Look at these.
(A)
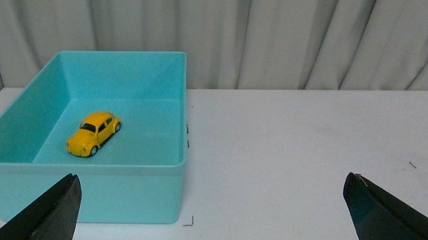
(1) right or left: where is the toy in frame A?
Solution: Left.
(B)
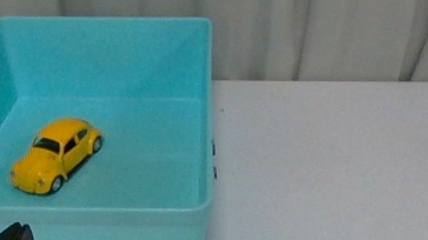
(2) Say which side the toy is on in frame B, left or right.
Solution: Left.
